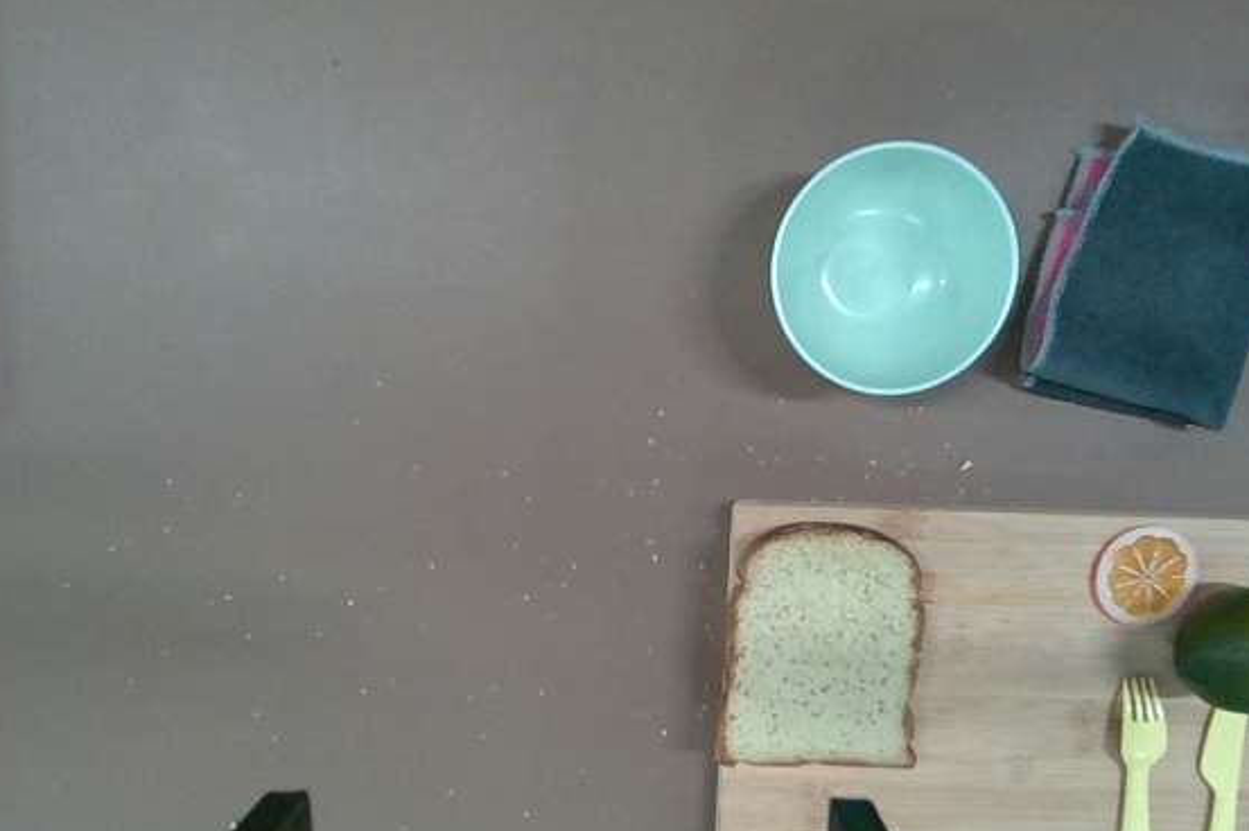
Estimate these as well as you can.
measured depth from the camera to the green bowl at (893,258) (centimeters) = 46
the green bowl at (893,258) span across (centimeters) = 12
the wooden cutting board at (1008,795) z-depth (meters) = 0.52
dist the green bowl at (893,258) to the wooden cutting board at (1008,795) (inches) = 13
